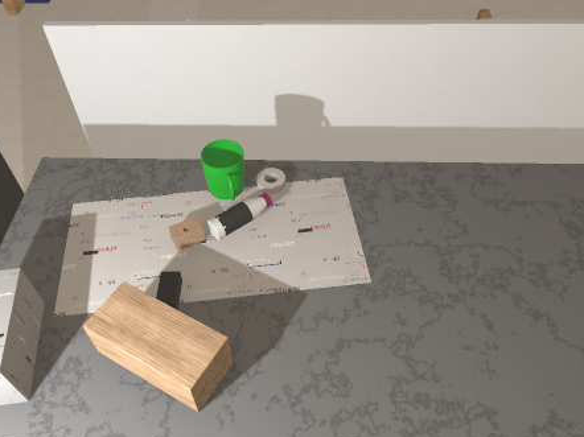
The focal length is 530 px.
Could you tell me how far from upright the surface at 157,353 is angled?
90°.
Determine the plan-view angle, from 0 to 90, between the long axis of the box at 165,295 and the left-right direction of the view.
90°.
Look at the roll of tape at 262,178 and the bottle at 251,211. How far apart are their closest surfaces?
3 centimetres.
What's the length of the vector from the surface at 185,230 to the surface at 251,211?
14 centimetres.
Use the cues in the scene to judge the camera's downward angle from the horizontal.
49°.
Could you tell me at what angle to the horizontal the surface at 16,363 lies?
90°.
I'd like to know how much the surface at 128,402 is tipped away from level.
0°.
